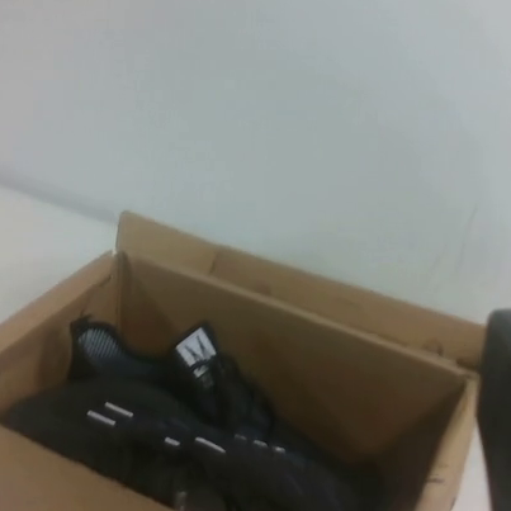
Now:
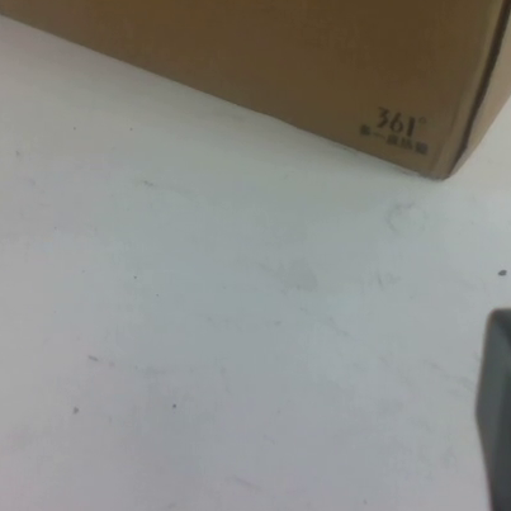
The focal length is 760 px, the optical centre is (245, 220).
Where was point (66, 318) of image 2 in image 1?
out of view
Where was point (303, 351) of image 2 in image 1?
out of view
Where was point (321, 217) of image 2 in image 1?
out of view
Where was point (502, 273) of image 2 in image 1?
out of view
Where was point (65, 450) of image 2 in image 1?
out of view
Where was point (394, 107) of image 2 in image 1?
out of view
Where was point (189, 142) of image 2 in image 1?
out of view
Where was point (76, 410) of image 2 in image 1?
out of view
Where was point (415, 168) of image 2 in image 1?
out of view
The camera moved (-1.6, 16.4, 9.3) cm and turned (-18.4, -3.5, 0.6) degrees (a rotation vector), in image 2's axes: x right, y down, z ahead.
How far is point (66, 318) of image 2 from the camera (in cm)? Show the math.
Match in image 1: out of view, so can't triangulate
Depth ≈ 33.9 cm
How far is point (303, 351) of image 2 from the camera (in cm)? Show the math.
Match in image 1: out of view, so can't triangulate
Depth ≈ 33.0 cm
